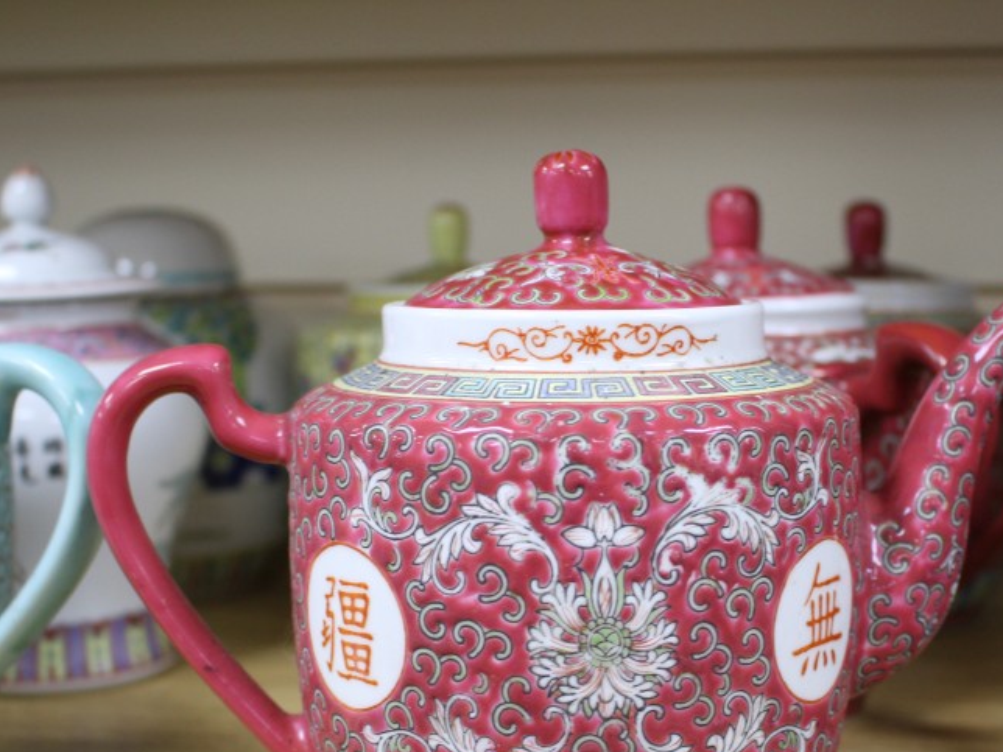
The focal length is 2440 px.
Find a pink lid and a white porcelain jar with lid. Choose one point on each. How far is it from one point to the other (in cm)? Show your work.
Pink lid: at (570, 257), depth ≈ 49.0 cm
White porcelain jar with lid: at (105, 344), depth ≈ 64.8 cm
Offset in the image plane ≈ 12.6 cm
Depth offset = 64.8 - 49.0 = 15.8 cm
Distance = sqrt(offset in the image plane^2 + depth offset^2) = sqrt(12.6^2 + 15.8^2) = 20.2 cm
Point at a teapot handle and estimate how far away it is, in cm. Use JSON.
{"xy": [148, 564], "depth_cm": 51.2}
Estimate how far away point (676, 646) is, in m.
0.465
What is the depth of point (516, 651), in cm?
46.3
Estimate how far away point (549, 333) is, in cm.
47.3
